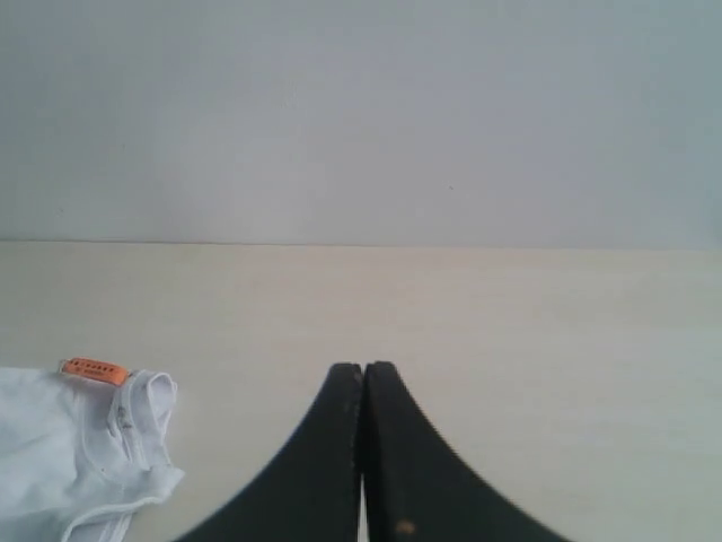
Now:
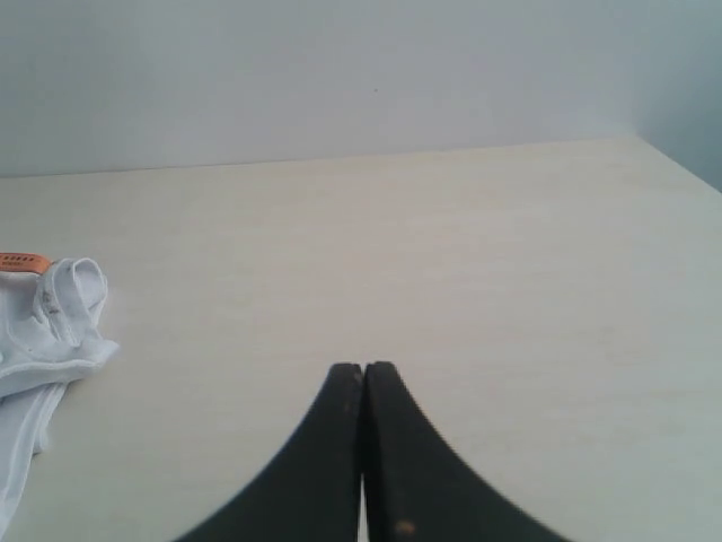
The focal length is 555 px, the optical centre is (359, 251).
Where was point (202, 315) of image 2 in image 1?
[264, 436]
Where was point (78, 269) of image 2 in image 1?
[153, 383]
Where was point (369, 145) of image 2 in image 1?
[439, 237]
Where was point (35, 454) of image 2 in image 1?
out of view
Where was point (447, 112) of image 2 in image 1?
[522, 213]
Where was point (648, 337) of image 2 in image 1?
out of view
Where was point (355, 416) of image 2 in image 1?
on the gripper
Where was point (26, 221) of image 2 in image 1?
[106, 297]
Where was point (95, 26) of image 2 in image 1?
[187, 118]
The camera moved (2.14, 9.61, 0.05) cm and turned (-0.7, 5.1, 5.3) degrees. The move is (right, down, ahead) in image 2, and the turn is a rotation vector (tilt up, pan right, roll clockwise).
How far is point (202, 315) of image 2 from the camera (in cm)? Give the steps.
Same point in image 1: (264, 436)
Lens distortion: small
Without the rotation = (264, 436) rotated by (0.7, -5.1, -5.3) degrees = (230, 442)
Shift in y = 442 - 315 = 127 px
Pixels from centre = 442 - 251 = 191 px
Depth = (focal length * move down - pixels from centre * move ahead) / shift = (555 * 9.61 - 191 * 0.05) / 127 = (5333.55 - 9.55) / 127 = 5324 / 127 = 41.9 cm
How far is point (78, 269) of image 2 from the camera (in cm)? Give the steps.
Same point in image 1: (153, 383)
Lens distortion: small
Without the rotation = (153, 383) rotated by (0.7, -5.1, -5.3) degrees = (109, 402)
Shift in y = 402 - 269 = 133 px
Pixels from centre = 402 - 251 = 151 px
Depth = (focal length * move down - pixels from centre * move ahead) / shift = (555 * 9.61 - 151 * 0.05) / 133 = (5333.55 - 7.55) / 133 = 5326 / 133 = 40.0 cm
